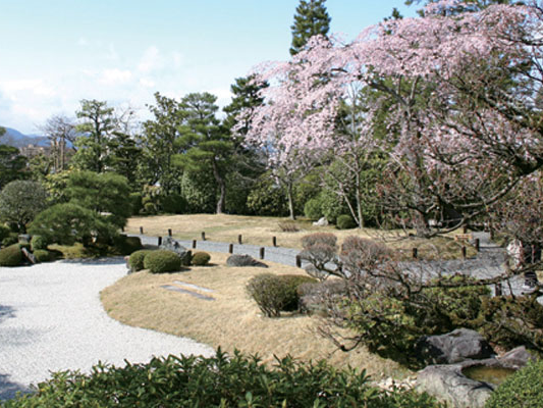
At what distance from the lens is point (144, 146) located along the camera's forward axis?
123 feet

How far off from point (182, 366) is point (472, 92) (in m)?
4.03

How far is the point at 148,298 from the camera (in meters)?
10.6

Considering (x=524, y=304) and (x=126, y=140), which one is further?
(x=126, y=140)

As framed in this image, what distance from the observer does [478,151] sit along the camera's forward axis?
5102mm

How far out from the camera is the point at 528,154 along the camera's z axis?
5.29m

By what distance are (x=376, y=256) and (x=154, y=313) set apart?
4.82 metres

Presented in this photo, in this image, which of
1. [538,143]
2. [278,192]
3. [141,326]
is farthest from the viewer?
[278,192]

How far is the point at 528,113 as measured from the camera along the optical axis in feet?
17.9

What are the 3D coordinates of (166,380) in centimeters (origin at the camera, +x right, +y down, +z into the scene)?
(-78, 130, 338)

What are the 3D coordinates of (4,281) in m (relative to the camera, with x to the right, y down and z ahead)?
(-7.91, 2.29, 13.11)

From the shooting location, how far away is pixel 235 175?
32107 mm

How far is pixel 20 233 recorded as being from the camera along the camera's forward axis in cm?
2105

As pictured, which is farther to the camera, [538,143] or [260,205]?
[260,205]

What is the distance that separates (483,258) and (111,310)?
30.8ft

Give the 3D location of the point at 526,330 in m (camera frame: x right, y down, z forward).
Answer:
(2.87, 1.44, 5.66)

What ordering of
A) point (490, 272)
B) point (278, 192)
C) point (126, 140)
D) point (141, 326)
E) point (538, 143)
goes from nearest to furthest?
point (538, 143) → point (141, 326) → point (490, 272) → point (278, 192) → point (126, 140)

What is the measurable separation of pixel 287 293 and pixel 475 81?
198 inches

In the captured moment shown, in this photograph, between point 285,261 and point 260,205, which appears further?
point 260,205

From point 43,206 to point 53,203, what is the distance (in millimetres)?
3489

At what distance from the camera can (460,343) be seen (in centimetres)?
645

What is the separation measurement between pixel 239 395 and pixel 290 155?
19.1 m

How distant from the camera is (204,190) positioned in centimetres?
3295
